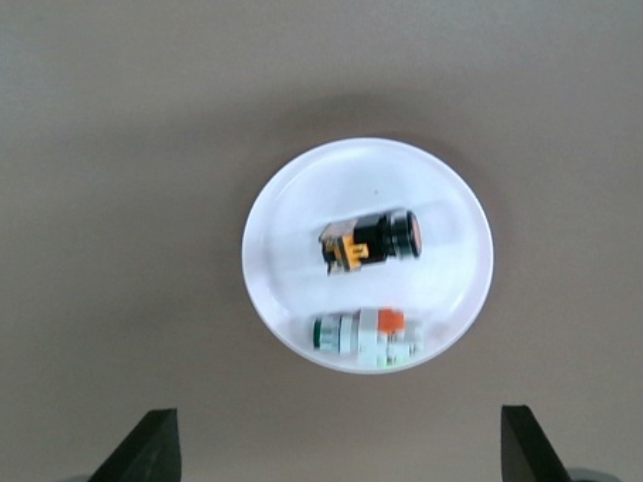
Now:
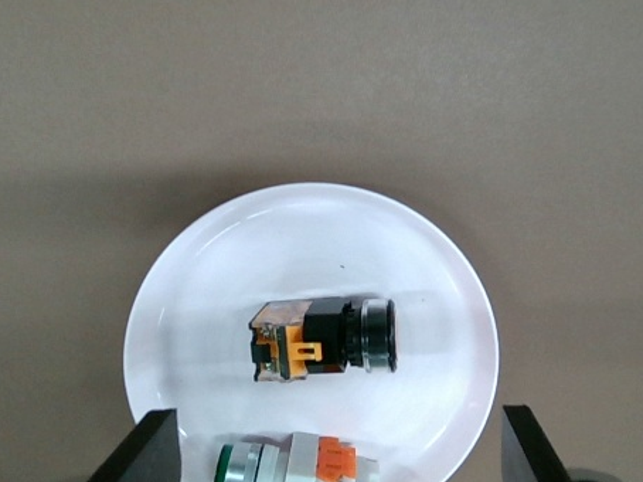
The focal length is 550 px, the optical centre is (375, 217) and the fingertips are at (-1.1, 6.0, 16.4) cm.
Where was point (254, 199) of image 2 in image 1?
[312, 154]
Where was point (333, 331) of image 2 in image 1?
[373, 236]
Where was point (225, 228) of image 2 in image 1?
[295, 176]
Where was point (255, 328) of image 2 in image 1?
[323, 241]
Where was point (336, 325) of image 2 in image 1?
[375, 232]
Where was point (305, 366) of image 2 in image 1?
[359, 261]
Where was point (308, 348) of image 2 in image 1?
[358, 248]
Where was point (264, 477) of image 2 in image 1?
[344, 336]
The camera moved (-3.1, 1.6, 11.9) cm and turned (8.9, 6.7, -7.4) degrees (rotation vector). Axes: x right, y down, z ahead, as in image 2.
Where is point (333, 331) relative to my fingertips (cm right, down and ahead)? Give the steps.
In image 1: (373, 236)
Lens distortion: small
Without the rotation = (373, 236) rotated by (-8.9, -6.7, 7.4) degrees = (300, 318)
Parallax in x = 300 − 333 = -33 px
Pixels from centre = 300 − 375 = -75 px
Depth = (focal length × move right − pixels from centre × move ahead) / parallax = (550 × (-3.1) − (-75) × 11.9) / (-33) = (-1705 − (-892.5)) / (-33) = -812.5 / (-33) = 24.6 cm
Right of the camera = (x − centre x) × depth / focal length = (333 − 375) × 24.6 / 550 = -1.9 cm
Down from the camera = (y − centre y) × depth / focal length = (331 − 217) × 24.6 / 550 = 5.1 cm
From the fingertips = (right, down, depth) − fingertips = (-1.9, 5.1, 24.6) − (-1.1, 6.0, 16.4) = (-0.8, -0.9, 8.2) cm
Between the fingers? no
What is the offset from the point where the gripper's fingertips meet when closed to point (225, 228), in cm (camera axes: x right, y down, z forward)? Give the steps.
In image 1: (295, 176)
Lens distortion: small
Without the rotation = (295, 176) rotated by (-8.9, -6.7, 7.4) degrees = (229, 247)
Parallax in y = 247 − 228 = 19 px
Pixels from centre = 247 − 217 = 30 px
Depth = (focal length × move down − pixels from centre × move ahead) / parallax = (550 × 1.6 − 30 × 11.9) / 19 = (880 − 357) / 19 = 523 / 19 = 27.5 cm
Right of the camera = (x − centre x) × depth / focal length = (225 − 375) × 27.5 / 550 = -7.5 cm
Down from the camera = (y − centre y) × depth / focal length = (228 − 217) × 27.5 / 550 = 0.6 cm
From the fingertips = (right, down, depth) − fingertips = (-7.5, 0.6, 27.5) − (-1.1, 6.0, 16.4) = (-6.4, -5.4, 11.1) cm
Between the fingers? no
